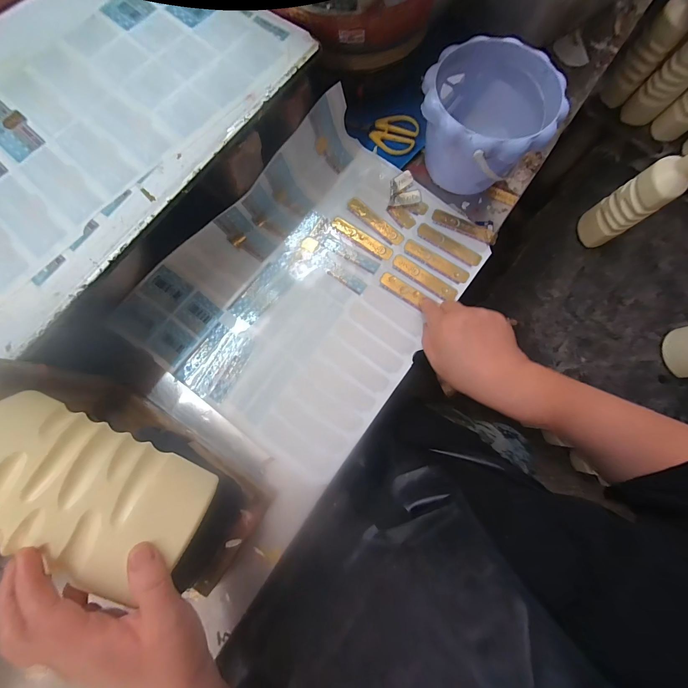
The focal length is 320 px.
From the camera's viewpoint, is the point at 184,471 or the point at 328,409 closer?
the point at 184,471

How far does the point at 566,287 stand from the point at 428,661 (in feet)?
2.538

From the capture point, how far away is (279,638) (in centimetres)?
32.1

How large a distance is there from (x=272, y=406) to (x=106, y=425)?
0.540 feet

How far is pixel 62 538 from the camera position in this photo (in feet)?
0.741

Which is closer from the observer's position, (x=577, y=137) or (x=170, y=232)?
(x=170, y=232)

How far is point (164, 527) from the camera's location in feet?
0.822

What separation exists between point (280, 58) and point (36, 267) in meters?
0.316

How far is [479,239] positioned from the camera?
1.427 feet

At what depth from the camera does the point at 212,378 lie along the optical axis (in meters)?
0.386

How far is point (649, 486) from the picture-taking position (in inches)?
12.23

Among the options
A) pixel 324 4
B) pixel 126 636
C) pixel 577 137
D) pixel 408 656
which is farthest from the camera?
pixel 577 137

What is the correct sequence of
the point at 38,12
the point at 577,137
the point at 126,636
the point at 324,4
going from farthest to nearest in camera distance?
1. the point at 577,137
2. the point at 38,12
3. the point at 324,4
4. the point at 126,636

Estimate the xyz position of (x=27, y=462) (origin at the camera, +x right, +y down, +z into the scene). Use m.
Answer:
(-0.224, 0.084, 0.225)

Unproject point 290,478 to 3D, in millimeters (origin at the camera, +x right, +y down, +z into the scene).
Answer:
(-63, 157, 371)

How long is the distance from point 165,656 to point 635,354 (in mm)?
929

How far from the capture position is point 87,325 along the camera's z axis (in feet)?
1.183

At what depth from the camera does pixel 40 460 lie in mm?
229

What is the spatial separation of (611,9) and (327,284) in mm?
657

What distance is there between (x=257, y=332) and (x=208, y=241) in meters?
0.139

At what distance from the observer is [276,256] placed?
0.425m

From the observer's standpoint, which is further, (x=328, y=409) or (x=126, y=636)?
(x=328, y=409)

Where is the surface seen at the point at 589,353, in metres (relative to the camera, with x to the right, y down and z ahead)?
(0.538, 0.021, 0.696)
